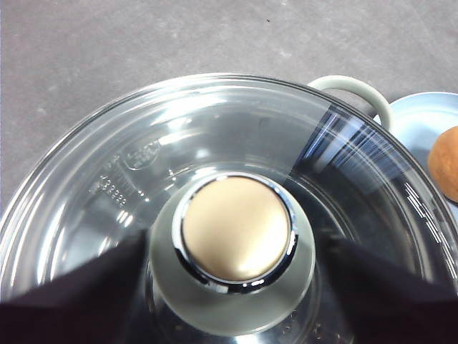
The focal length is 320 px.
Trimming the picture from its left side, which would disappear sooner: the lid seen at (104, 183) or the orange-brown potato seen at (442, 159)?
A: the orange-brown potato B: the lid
B
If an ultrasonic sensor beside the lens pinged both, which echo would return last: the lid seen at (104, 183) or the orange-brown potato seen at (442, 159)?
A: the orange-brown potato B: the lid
A
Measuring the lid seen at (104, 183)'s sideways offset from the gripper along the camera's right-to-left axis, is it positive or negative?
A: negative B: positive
B
